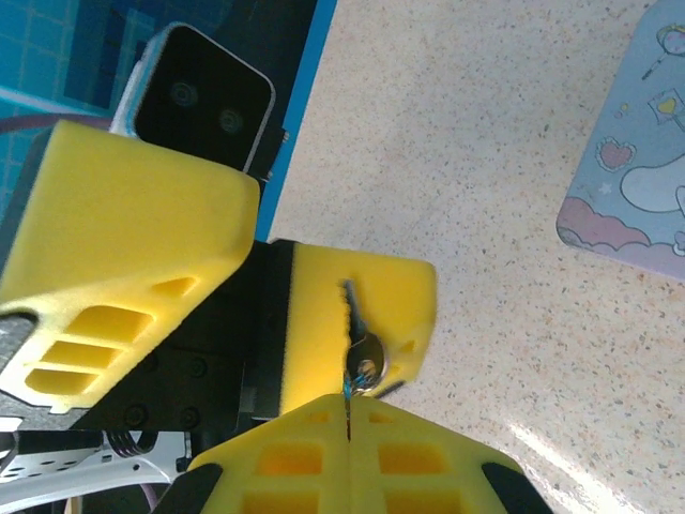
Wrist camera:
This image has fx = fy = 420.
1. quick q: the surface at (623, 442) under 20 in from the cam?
Yes.
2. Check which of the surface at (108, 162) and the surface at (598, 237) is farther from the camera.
The surface at (598, 237).
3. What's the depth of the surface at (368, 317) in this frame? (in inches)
Roughly 4.3 in.
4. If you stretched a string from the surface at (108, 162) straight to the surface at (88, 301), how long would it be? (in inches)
Roughly 0.8 in.
